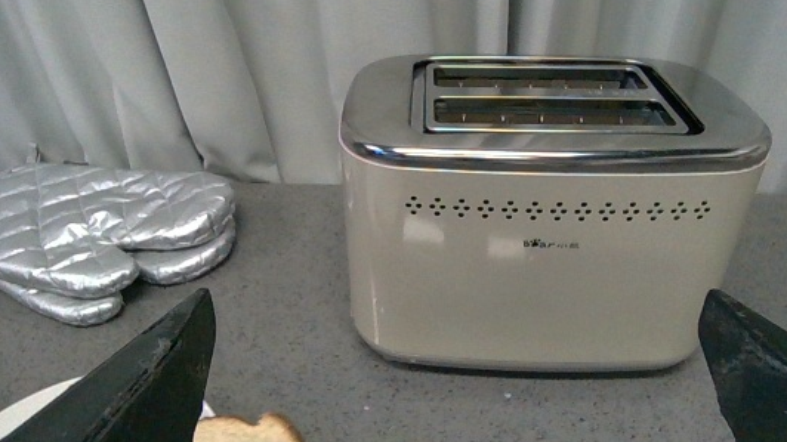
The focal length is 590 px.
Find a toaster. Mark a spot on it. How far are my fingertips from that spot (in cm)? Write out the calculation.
Where the fingertips would meet: at (443, 304), depth ≈ 10.0 cm
Toaster: at (546, 209), depth ≈ 32.5 cm
Forward = object depth - fingertip depth = 32.5 - 10.0 = 22.5 cm
Right of the fingertips ≈ 7.4 cm
Down from the fingertips ≈ -0.2 cm
Distance = sqrt(forward^2 + right^2 + down^2) = sqrt(22.5^2 + 7.4^2 + (-0.2)^2) = 23.7 cm
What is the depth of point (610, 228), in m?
0.33
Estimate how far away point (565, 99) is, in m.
0.38
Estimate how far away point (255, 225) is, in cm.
55.9
